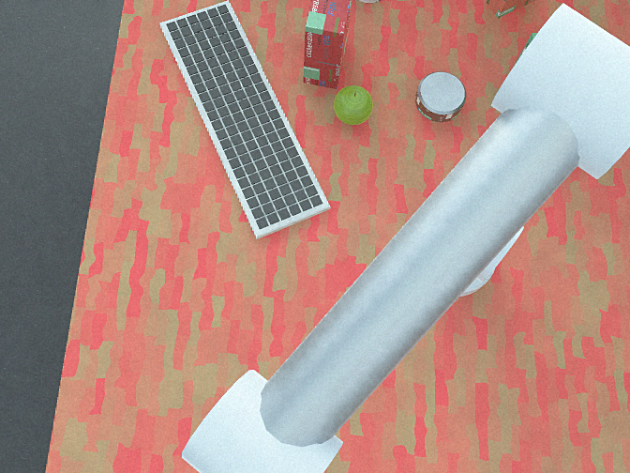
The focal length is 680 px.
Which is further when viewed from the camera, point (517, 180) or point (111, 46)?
point (111, 46)

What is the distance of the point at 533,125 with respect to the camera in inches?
20.90

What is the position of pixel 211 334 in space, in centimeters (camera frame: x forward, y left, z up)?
(104.9, 15.8, -15.0)

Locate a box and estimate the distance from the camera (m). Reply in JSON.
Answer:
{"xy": [325, 41], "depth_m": 1.070}

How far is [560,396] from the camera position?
1036mm

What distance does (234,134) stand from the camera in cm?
114.4

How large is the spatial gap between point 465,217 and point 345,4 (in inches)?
24.60

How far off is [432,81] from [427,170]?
15.6 cm

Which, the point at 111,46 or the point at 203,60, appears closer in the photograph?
the point at 203,60

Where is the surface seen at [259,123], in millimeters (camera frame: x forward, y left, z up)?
(1149, 93, 190)

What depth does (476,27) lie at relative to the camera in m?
1.248

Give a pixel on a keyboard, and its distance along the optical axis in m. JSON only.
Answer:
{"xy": [244, 119], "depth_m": 1.152}

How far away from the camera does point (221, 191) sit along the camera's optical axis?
44.30 inches

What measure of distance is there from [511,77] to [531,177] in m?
0.081

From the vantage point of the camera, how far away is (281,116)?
45.59 inches

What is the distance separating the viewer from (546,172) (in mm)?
535

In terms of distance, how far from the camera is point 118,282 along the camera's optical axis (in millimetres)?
1070

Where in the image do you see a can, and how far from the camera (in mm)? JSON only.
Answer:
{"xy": [441, 97], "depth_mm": 1158}

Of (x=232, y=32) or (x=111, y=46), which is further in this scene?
(x=111, y=46)

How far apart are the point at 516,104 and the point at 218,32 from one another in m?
0.779
